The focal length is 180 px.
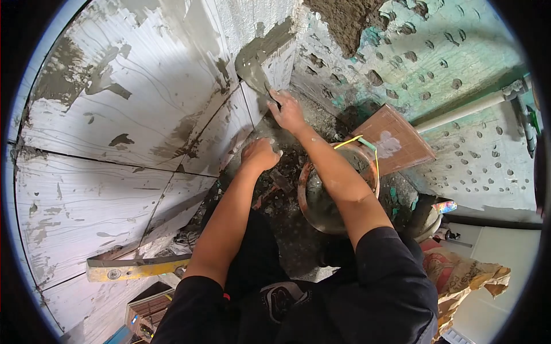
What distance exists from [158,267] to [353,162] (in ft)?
2.24

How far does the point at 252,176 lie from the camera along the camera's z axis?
36.3 cm

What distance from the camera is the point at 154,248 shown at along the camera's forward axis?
1.712 feet

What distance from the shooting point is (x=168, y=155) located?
296 mm

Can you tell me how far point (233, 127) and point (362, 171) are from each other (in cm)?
47.2

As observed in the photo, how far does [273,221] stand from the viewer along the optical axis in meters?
0.71

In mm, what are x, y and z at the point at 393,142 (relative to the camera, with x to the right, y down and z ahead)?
(394, -106, 497)

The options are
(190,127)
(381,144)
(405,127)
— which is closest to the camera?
(190,127)

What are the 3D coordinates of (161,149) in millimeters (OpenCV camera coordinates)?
(-205, -44, 263)

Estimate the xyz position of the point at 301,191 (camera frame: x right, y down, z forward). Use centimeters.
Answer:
(7.5, 5.3, 52.8)

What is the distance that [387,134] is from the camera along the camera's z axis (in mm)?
485

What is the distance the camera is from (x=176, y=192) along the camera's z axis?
0.42 metres

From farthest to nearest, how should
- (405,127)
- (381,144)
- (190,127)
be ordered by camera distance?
1. (381,144)
2. (405,127)
3. (190,127)

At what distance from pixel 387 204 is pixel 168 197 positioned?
0.90 metres

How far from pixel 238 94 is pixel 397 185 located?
2.682 feet

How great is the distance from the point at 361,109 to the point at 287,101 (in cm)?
32.8

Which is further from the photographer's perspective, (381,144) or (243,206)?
(381,144)

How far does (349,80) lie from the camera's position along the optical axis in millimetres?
466

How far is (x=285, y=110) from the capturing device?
410mm

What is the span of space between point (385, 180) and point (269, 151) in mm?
642

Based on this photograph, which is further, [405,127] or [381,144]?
[381,144]

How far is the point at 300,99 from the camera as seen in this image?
0.75 metres

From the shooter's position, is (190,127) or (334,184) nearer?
(190,127)
